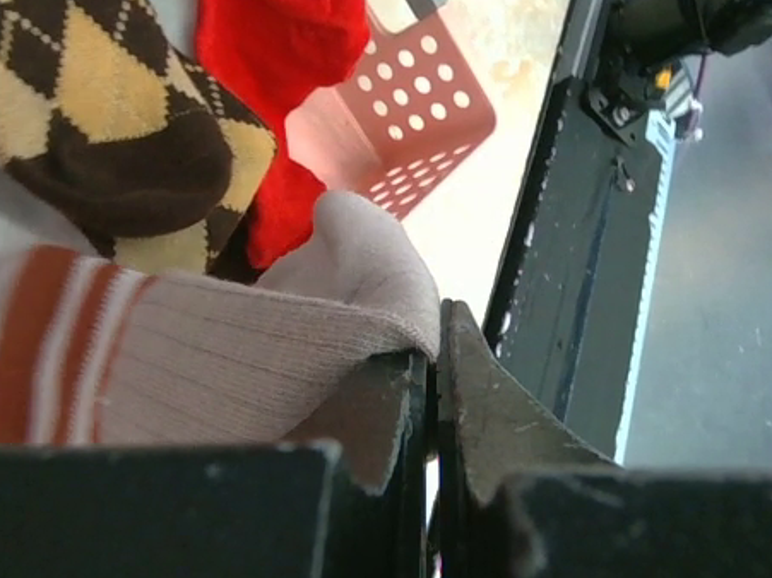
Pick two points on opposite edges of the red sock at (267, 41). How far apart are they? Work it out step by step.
Physical span ≈ 6.0 cm
Endpoints: (197, 39), (363, 45)
Span in pixels = √((363 - 197)² + (45 - 39)²) = 166 px
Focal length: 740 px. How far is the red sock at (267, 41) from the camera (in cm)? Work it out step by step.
Distance = focal length × physical span / span in pixels = 740 × 6.0 / 166 = 26.7 cm
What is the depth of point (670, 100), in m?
0.622
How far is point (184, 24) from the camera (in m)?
0.260
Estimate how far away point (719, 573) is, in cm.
3.0
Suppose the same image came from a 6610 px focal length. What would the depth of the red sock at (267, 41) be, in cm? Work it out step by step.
Distance = focal length × physical span / span in pixels = 6610 × 6.0 / 166 = 238.9 cm
